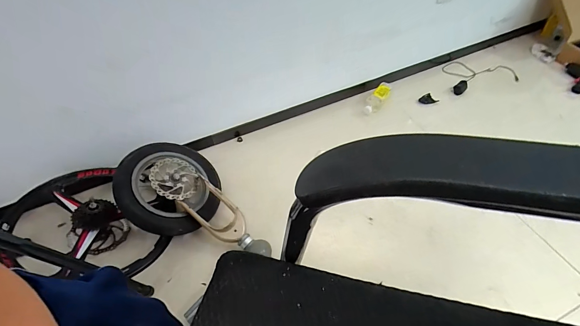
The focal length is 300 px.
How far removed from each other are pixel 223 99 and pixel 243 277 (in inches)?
27.97

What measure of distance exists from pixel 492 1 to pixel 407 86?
48.1cm

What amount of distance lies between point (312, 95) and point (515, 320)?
0.957 meters

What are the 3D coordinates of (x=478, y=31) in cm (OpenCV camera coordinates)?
(82.6, -57.6, 131.6)

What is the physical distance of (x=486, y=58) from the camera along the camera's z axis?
1.384m

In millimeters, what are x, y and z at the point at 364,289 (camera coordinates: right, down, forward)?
(84, 142, 336)

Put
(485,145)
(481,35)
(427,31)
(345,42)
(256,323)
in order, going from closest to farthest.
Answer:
(485,145) < (256,323) < (345,42) < (427,31) < (481,35)

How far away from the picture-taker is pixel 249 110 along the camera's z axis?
1087 millimetres

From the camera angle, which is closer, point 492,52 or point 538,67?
point 538,67

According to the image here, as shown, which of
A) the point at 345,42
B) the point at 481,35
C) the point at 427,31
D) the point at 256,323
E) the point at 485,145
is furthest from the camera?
the point at 481,35

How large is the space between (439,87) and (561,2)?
1.999ft

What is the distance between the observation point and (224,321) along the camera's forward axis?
0.308 m

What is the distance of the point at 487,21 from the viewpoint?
1.298 meters

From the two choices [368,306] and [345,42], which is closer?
[368,306]

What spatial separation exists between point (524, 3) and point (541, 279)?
1.188 m

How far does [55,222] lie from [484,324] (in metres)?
1.077

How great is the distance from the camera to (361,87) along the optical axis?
123.0 centimetres

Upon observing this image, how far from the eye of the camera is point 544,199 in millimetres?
171

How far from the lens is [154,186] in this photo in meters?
0.811

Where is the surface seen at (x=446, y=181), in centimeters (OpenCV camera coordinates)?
(9.3, 1.1, 17.8)

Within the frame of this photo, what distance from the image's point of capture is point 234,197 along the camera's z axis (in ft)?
3.293

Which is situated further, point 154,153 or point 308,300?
point 154,153

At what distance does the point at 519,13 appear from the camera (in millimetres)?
1350
